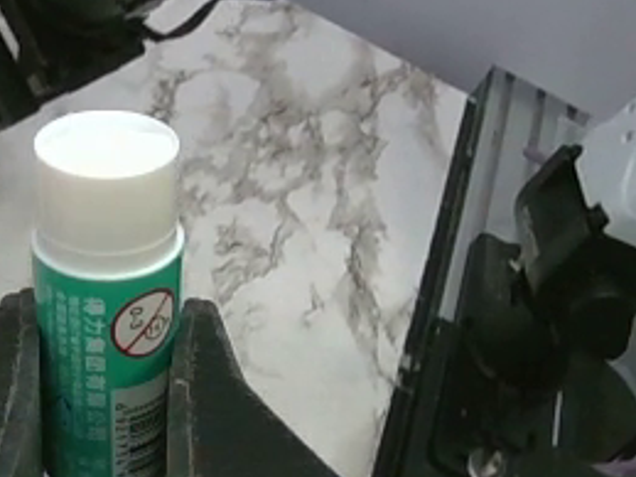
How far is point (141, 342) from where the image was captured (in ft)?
0.394

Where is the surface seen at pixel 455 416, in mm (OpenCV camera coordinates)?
(76, 101, 574)

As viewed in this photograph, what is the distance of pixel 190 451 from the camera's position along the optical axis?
0.088m

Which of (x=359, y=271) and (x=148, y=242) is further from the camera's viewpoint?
(x=359, y=271)

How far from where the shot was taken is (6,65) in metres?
0.417

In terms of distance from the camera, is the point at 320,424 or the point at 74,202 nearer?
the point at 74,202

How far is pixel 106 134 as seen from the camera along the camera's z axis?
115 mm

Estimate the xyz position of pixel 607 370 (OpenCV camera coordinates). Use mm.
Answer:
(183, 84, 659)

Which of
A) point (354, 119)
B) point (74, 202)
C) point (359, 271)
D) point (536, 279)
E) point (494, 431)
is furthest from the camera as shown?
point (354, 119)

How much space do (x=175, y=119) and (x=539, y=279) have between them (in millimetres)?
258

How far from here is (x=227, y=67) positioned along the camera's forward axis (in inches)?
27.68

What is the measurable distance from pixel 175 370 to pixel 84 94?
1.762 feet

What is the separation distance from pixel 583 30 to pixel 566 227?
0.332 m

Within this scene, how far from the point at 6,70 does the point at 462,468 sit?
12.88 inches

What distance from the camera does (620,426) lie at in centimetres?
63.6

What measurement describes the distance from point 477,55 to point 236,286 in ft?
1.207

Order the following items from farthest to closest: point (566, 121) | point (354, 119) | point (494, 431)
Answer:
point (566, 121) → point (354, 119) → point (494, 431)

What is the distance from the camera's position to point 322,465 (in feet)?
0.277

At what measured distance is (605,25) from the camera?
31.24 inches

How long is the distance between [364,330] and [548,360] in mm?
105

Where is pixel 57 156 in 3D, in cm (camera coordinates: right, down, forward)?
(-3.0, -1.0, 10.9)

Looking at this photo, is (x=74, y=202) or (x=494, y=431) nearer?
(x=74, y=202)

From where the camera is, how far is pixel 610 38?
800 millimetres
